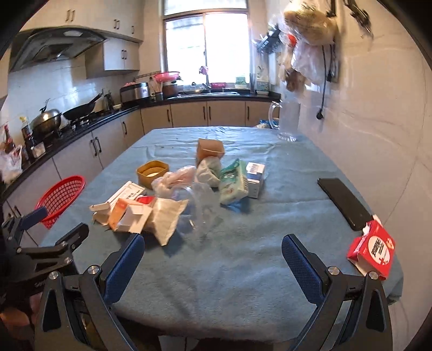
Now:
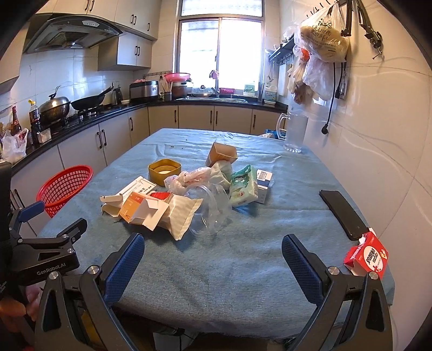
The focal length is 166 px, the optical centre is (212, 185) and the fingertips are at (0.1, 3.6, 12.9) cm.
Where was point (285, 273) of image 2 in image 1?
[280, 275]
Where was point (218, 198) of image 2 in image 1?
[204, 198]
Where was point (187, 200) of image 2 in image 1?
[171, 203]
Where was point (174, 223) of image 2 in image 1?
[158, 227]
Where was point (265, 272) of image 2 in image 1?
[258, 274]
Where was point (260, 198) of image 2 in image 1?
[253, 193]
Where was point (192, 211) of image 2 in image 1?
[178, 214]
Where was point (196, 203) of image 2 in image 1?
[181, 205]
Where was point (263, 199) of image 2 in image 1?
[256, 194]
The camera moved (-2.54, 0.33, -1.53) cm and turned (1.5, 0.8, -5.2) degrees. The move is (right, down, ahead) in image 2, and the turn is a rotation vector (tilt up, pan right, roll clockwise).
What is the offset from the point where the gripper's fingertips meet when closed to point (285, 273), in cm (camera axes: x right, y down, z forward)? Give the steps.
Same point in image 1: (280, 275)
Lens distortion: too large to triangulate
Estimated depth: about 18.3 cm
Right of the camera: about 9.7 cm
Down from the camera: about 11.8 cm
From the fingertips = (right, down, depth) - fingertips = (9.7, 11.8, 18.3) - (0.1, 3.6, 12.9) = (9.6, 8.2, 5.4) cm
Between the fingers? no
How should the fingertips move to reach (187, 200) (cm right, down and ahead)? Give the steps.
Same point in image 1: (171, 203)
Lens distortion: small
Corrected for the turn = (171, 203) rotated by (-1.5, -0.8, 5.2) degrees = (167, 204)
Parallax in x = 167 - 187 = -20 px
Pixels from centre = 167 - 212 = -45 px
Depth = (focal length * move right - pixels from centre * move ahead) / parallax = (166 * (-2.54) - (-45) * (-1.53)) / (-20) = (-421.64 - 68.85) / (-20) = -490.49 / (-20) = 24.5 cm
Right of the camera = (x - centre x) * depth / focal length = (187 - 212) * 24.5 / 166 = -3.7 cm
Down from the camera = (y - centre y) * depth / focal length = (200 - 185) * 24.5 / 166 = 2.2 cm
From the fingertips = (right, down, depth) - fingertips = (-3.7, 2.2, 24.5) - (0.1, 3.6, 12.9) = (-3.8, -1.4, 11.6) cm
Between the fingers? no
